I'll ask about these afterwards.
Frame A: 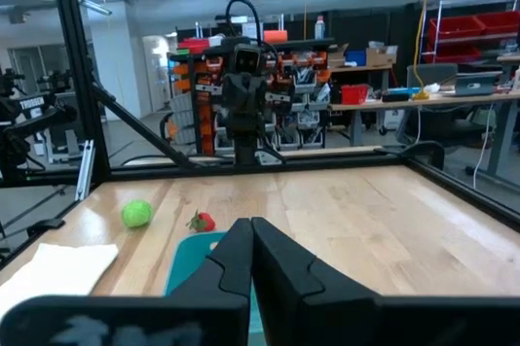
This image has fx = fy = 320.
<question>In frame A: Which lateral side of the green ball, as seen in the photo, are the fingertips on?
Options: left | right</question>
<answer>right</answer>
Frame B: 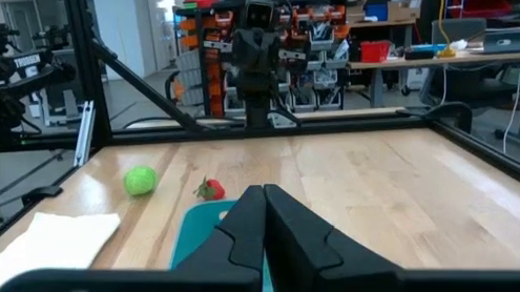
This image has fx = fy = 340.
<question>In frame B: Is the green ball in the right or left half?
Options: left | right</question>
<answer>left</answer>
